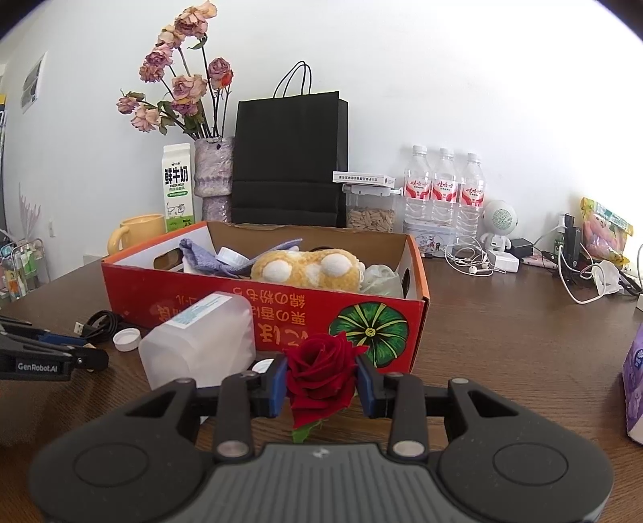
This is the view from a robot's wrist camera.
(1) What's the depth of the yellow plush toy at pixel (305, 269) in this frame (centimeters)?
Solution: approx. 25.5 cm
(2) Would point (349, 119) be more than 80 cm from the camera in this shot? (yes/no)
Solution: no
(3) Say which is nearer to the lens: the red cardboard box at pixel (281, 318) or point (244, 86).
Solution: the red cardboard box at pixel (281, 318)
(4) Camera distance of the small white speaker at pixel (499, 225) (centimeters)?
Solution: approx. 56.6 cm
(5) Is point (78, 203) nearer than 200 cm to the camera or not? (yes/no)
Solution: yes
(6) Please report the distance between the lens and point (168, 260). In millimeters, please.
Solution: approx. 375 mm
